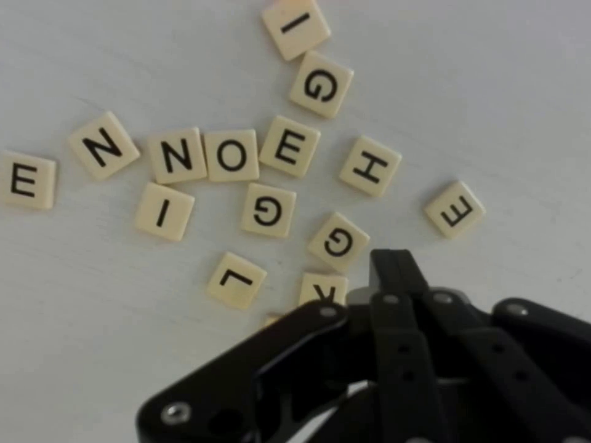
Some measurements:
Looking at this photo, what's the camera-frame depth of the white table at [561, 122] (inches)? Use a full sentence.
The white table at [561, 122] appears at a camera distance of 6.9 in.
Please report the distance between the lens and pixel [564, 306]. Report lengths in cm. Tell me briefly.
Pixel [564, 306] sits 19.7 cm from the camera.
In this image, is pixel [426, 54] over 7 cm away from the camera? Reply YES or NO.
YES
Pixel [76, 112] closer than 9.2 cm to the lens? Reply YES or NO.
NO
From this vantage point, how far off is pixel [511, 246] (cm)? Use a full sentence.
Seen from the camera, pixel [511, 246] lies at a depth of 18.8 cm.
